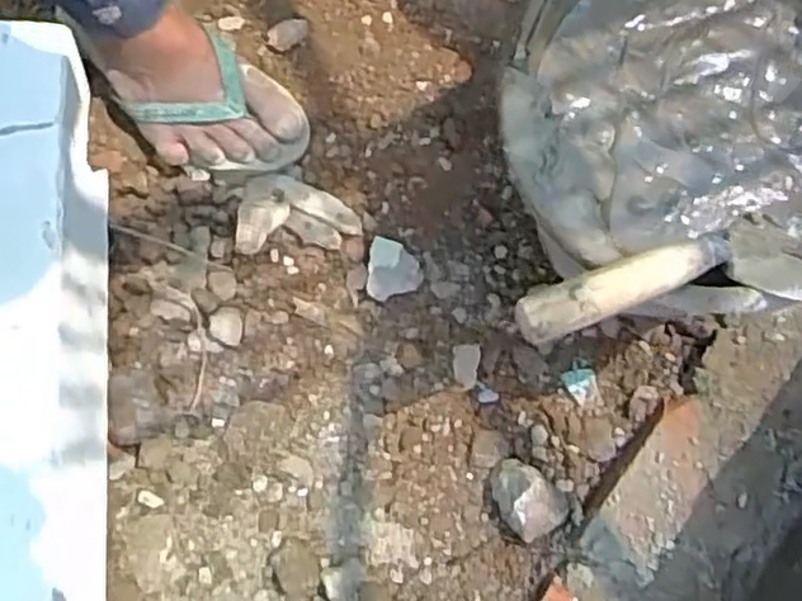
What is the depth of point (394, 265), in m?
0.72
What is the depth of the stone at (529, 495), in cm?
67.2
